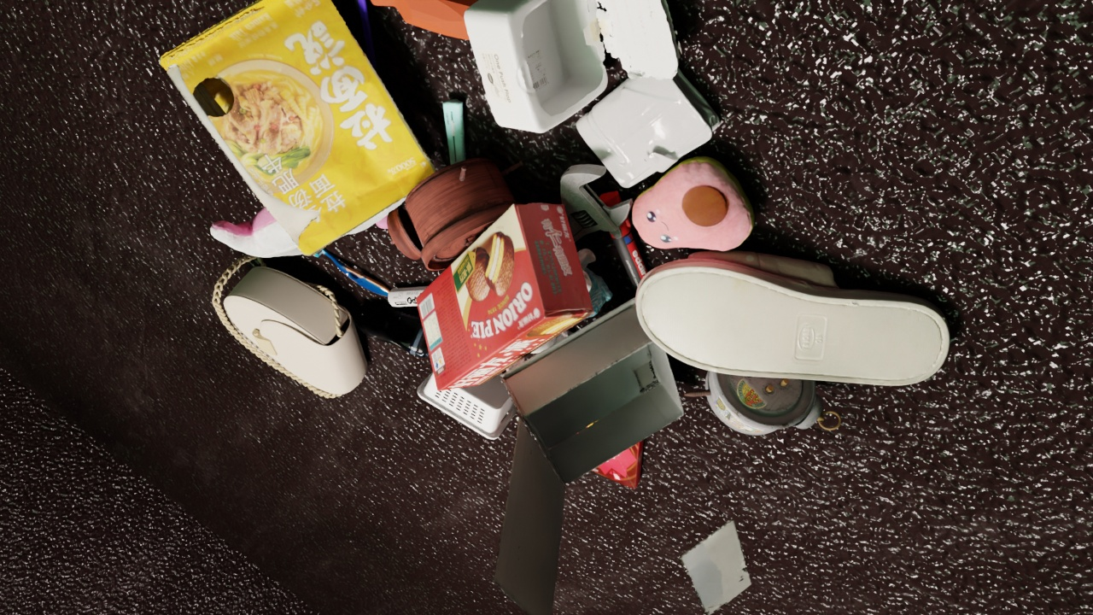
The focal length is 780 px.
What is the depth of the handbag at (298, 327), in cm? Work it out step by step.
Endpoints: (216, 281), (366, 370)
Actual span ~ 26.3 cm
Span in pixels = sqrt((366 - 216)**2 + (370 - 281)**2) = 174 px
Depth = focal length * actual span / span in pixels = 780 * 26.3 / 174 = 117.9 cm
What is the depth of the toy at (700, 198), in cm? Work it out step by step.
Endpoints: (631, 214), (753, 215)
Actual span ~ 10.9 cm
Span in pixels = sqrt((753 - 631)**2 + (215 - 214)**2) = 122 px
Depth = focal length * actual span / span in pixels = 780 * 10.9 / 122 = 69.7 cm
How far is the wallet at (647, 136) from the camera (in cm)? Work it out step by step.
Endpoints: (601, 162), (694, 87)
Actual span ~ 10.4 cm
Span in pixels = sqrt((694 - 601)**2 + (162 - 87)**2) = 119 px
Depth = focal length * actual span / span in pixels = 780 * 10.4 / 119 = 68.2 cm
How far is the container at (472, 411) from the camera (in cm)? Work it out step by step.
Endpoints: (425, 378), (505, 427)
Actual span ~ 12.8 cm
Span in pixels = sqrt((505 - 425)**2 + (427 - 378)**2) = 94 px
Depth = focal length * actual span / span in pixels = 780 * 12.8 / 94 = 106.2 cm
